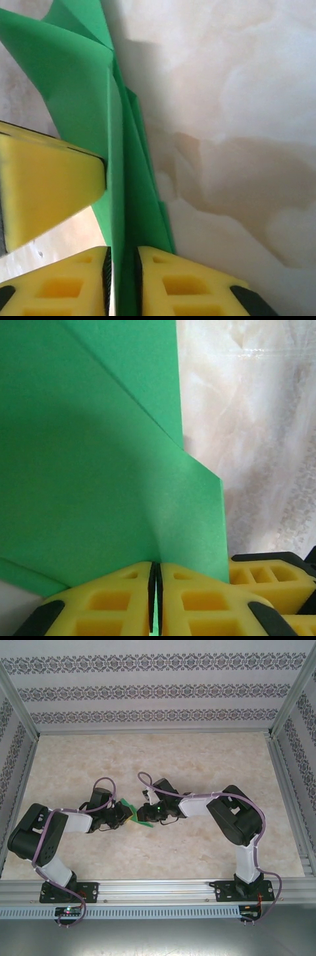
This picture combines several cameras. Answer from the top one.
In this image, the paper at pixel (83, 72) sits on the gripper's left.
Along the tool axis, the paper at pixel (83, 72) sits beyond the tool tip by 4 centimeters.
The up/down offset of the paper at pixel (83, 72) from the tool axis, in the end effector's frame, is 6 centimeters up.
